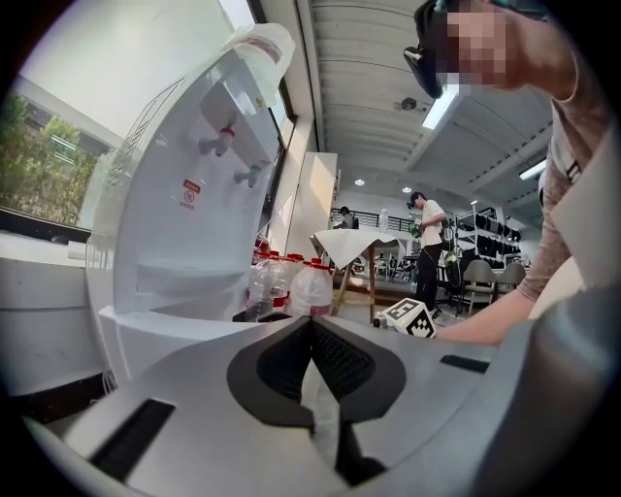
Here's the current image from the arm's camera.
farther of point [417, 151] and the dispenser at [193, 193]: Point [417, 151]
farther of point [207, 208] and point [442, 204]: Point [442, 204]
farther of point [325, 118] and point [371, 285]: Point [325, 118]
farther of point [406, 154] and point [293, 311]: Point [406, 154]
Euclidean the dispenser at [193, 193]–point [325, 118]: 10 feet
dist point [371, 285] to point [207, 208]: 4 feet
